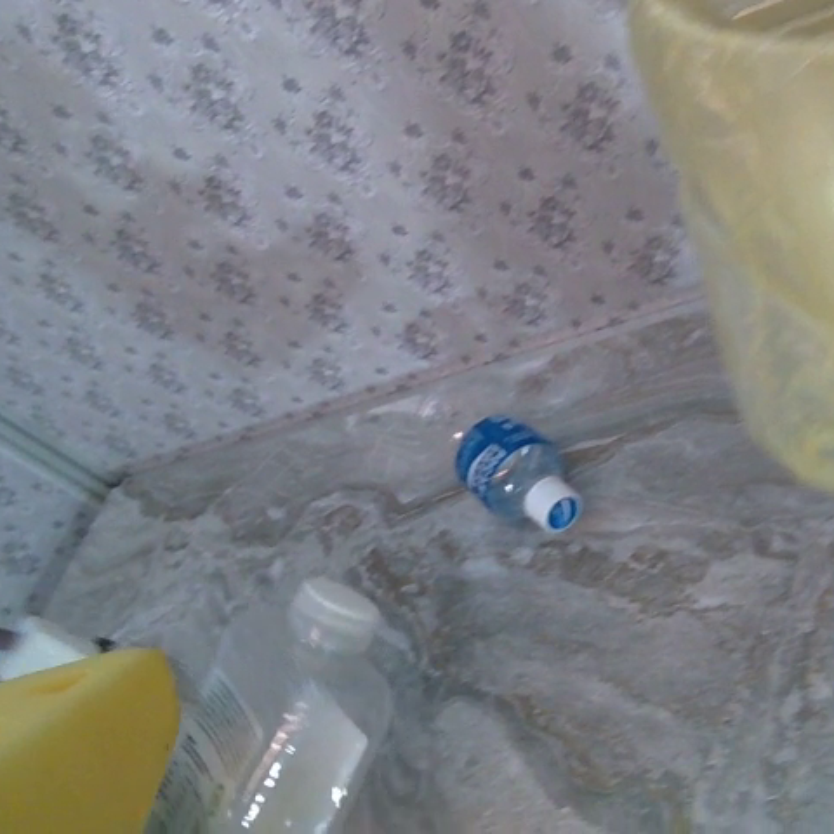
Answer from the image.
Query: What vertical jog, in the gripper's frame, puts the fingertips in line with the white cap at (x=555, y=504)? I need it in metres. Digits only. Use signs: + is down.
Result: 0.161
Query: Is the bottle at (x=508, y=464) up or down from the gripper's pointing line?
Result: down
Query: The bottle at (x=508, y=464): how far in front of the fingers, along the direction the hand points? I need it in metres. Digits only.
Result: 0.324
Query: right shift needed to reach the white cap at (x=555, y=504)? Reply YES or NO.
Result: YES
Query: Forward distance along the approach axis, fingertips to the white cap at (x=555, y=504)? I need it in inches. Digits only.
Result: 11.6
